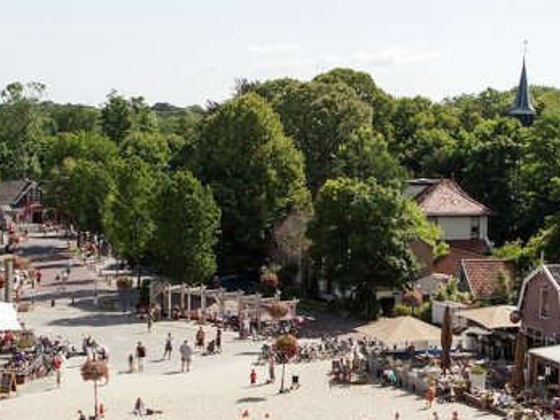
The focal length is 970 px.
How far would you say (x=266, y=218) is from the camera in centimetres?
6037

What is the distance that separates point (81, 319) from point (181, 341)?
8.42 m

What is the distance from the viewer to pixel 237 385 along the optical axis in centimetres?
3608

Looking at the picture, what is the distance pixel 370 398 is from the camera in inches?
1317

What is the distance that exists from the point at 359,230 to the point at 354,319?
4.75m

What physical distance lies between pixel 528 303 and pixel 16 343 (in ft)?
69.5

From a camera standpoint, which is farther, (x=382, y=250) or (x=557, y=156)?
(x=557, y=156)

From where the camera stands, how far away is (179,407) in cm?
3242

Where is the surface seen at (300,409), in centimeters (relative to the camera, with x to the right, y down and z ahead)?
(68, 637, 3156)

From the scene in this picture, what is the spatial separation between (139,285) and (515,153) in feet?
96.9

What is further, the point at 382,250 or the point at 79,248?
the point at 79,248

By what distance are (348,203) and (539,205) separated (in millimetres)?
16053

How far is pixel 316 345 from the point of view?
142 feet

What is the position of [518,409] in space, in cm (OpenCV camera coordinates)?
(716, 597, 2898)

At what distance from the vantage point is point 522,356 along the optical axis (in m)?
32.5

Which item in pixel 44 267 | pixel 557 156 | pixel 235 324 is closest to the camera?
pixel 235 324

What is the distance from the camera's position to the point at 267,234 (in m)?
62.0

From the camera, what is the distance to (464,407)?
3142 centimetres

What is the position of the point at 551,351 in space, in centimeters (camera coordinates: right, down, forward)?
(897, 468, 3178)

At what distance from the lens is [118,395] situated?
34617mm

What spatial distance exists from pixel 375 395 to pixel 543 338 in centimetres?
872

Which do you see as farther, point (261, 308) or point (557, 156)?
point (557, 156)

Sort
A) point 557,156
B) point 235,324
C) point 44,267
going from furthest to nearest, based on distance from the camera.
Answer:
point 44,267, point 557,156, point 235,324
